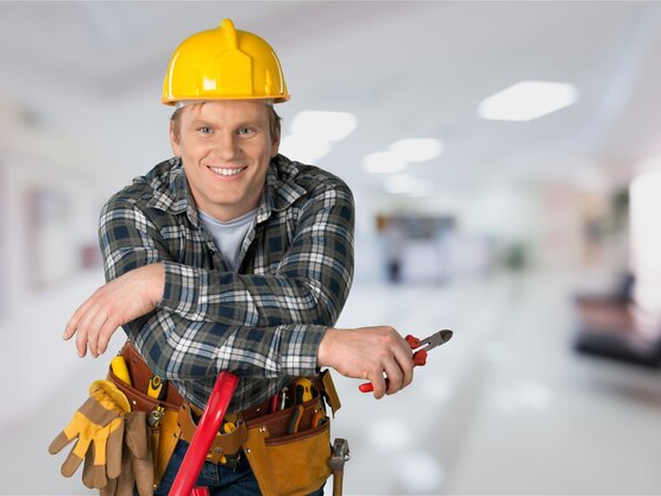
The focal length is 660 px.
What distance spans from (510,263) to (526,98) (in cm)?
1303

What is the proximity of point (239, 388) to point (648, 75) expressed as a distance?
447 cm

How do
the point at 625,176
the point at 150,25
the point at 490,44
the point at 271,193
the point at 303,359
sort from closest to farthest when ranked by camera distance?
the point at 303,359, the point at 271,193, the point at 150,25, the point at 490,44, the point at 625,176

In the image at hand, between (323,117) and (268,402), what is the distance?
5.65 meters

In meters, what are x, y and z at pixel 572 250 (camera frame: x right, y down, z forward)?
(7.17, 0.07, 19.59)

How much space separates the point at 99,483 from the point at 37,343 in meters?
3.47

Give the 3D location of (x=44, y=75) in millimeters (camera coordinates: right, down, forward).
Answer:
(-1785, -1076, 4129)

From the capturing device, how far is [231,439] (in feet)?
4.33

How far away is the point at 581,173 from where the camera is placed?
15.3m

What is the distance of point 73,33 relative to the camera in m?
3.78

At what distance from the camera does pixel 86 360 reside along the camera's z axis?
564 cm

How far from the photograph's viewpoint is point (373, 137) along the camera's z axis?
8.45 m

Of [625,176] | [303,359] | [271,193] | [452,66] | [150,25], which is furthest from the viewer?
[625,176]

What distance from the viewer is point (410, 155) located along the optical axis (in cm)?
1105

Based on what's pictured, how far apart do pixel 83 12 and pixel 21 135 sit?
110 centimetres

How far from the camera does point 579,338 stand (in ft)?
18.0

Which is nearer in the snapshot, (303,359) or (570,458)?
(303,359)

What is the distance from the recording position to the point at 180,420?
137cm

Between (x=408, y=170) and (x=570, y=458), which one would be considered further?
(x=408, y=170)

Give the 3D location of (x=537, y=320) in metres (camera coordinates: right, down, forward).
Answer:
(3.05, 1.06, 9.71)

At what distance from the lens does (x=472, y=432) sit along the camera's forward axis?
4539mm

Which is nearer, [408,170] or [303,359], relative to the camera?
[303,359]

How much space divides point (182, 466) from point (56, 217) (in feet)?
12.5
